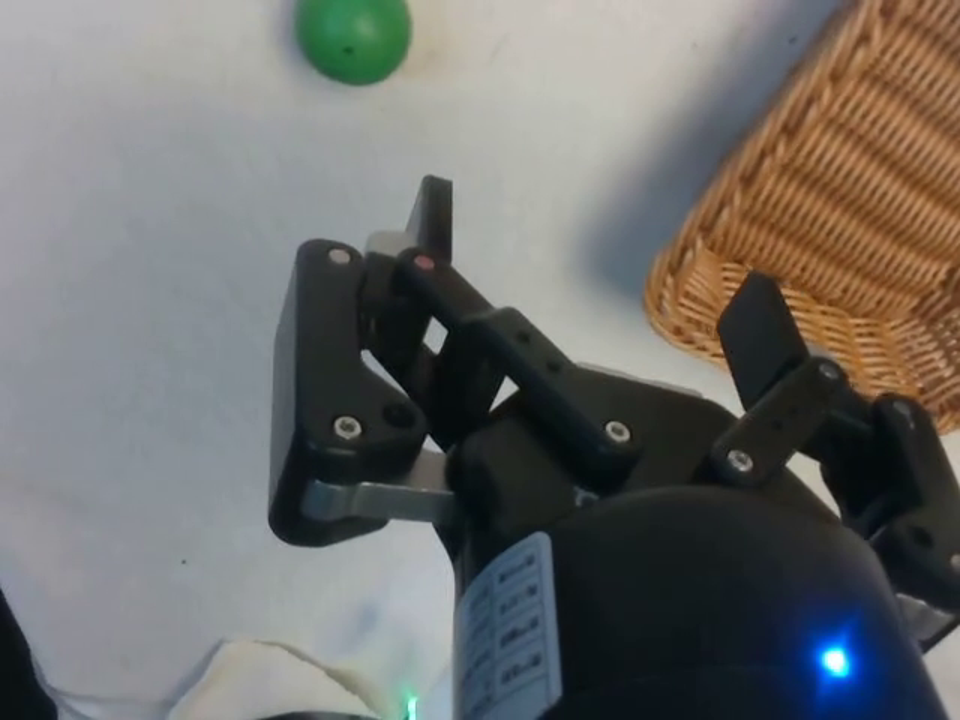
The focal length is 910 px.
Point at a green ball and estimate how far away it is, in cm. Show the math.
Position in the image: (354, 41)
Endpoints: (299, 42), (408, 42)
Span in pixels = 408 - 299 = 109 px
True span ≈ 4.1 cm
Depth = focal length × true span / span in pixels = 910 × 4.1 / 109 = 34.2 cm
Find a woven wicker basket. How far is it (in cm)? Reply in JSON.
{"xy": [837, 198], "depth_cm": 41.8}
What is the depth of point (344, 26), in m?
0.33
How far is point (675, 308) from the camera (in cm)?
39.4
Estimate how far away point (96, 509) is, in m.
0.56
